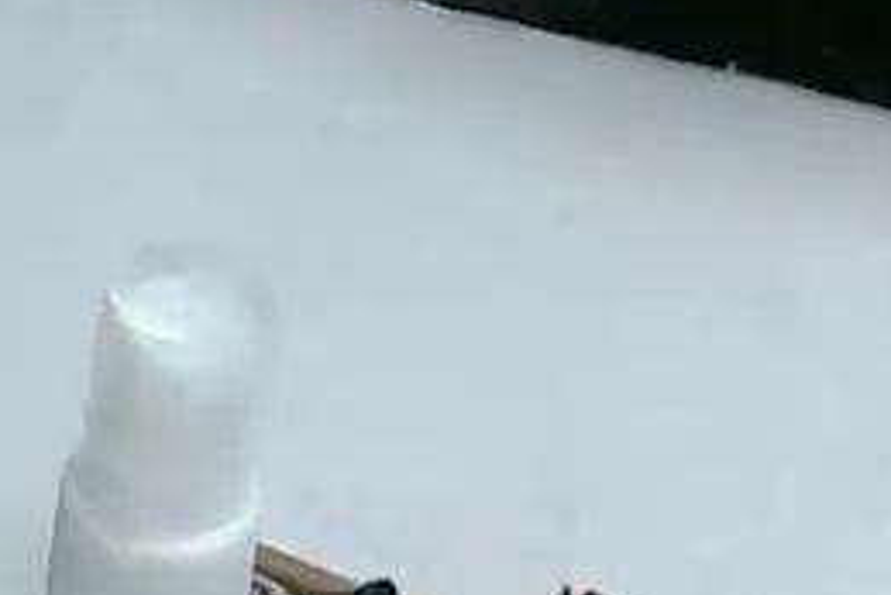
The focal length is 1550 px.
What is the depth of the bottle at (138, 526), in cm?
18.3
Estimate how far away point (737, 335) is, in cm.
47.7
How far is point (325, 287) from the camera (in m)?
0.499
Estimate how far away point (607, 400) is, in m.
0.457
